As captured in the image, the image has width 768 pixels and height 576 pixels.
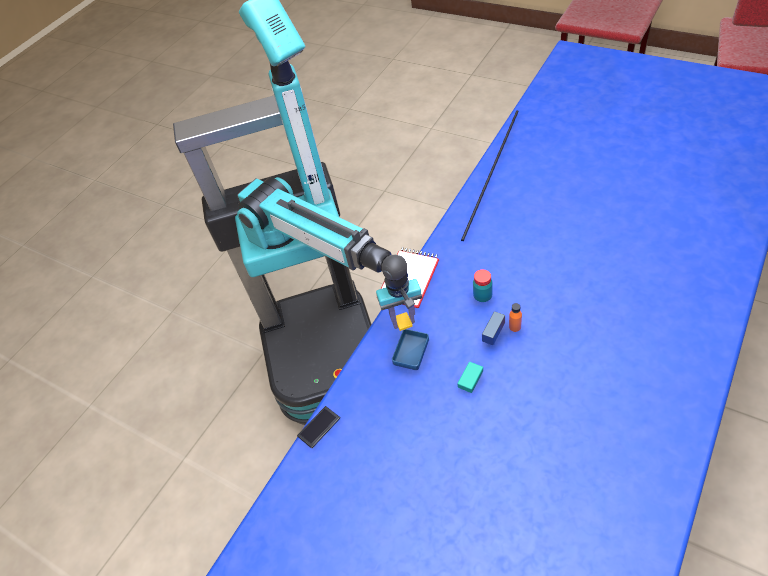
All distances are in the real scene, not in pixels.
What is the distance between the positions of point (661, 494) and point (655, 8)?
2941 millimetres

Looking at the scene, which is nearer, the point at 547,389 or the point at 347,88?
the point at 547,389

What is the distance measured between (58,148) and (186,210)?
1283 mm

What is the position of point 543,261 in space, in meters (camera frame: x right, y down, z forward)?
(0.565, -0.094, 2.268)

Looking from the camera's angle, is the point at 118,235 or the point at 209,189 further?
the point at 118,235

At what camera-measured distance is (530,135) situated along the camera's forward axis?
8.840ft

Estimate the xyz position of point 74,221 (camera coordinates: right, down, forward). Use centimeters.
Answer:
(-186.9, -40.1, 386.8)

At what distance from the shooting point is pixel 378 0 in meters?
5.047

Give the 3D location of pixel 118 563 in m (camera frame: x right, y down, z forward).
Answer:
(-1.054, 1.094, 2.544)

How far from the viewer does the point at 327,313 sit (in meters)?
2.843

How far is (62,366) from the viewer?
125.73 inches

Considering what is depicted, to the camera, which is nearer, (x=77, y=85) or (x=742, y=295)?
(x=742, y=295)

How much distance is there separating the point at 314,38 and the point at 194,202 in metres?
1.790

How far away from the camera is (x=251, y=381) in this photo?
9.825 ft

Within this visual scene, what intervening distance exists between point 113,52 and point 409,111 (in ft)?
8.551

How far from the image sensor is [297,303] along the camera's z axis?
2.900 metres

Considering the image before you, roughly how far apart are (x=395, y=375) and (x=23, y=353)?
2244mm

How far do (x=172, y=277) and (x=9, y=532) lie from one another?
1.404 metres

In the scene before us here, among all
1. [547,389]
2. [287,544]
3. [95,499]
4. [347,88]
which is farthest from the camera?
[347,88]

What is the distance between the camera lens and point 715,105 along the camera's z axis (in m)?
2.662

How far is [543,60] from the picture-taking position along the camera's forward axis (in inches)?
168.07

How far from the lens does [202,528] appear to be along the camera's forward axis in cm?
258.9

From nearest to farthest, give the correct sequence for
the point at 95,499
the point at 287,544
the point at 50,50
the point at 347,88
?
the point at 287,544 < the point at 95,499 < the point at 347,88 < the point at 50,50
